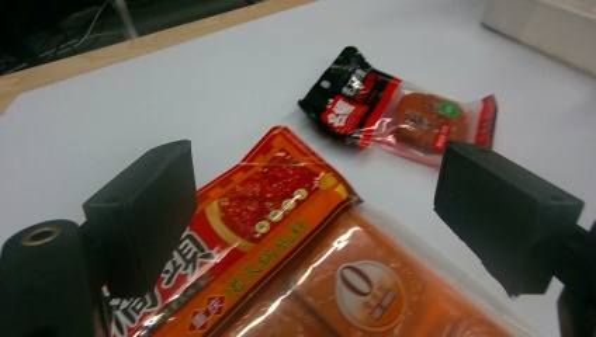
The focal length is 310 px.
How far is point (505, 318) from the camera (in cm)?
17.0
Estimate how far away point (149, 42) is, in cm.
34.7
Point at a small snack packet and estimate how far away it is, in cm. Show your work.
Location: (368, 108)
Edges: (317, 83), (490, 144)
Apparent span = √((490 - 317)² + (144 - 83)²) = 183 px
Physical span ≈ 14.9 cm
Depth = focal length × physical span / apparent span = 310 × 14.9 / 183 = 25.2 cm
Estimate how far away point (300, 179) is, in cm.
21.5
